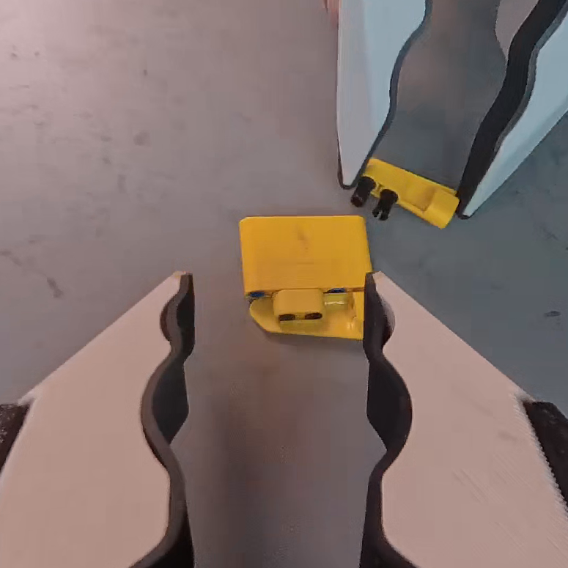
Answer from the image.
How far away does the spot at (174, 332) sit from the point where this was shot? No need to be exact. Say it as you would aloud.
Answer: Eleven centimetres
Tell me the distance from the camera to the spot at (497, 198). No need to be exact. Say it as you would aloud.
Answer: Twenty-one centimetres
The spot at (45, 28) vs the spot at (8, 215): how much deeper into the scene is the first? No need to be exact. Say it as you would aloud.
Answer: Three centimetres
